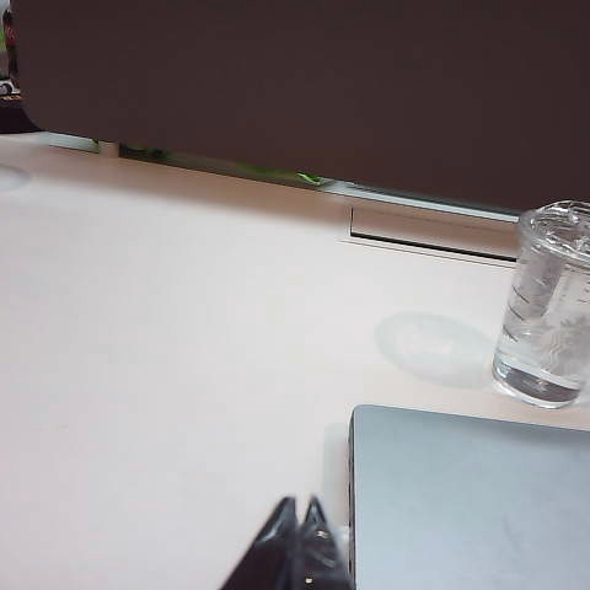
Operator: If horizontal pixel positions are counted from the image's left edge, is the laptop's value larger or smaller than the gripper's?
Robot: Larger
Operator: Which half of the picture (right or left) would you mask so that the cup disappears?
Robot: Right
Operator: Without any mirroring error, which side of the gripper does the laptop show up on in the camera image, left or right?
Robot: Right
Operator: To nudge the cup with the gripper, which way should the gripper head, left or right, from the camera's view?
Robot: Right
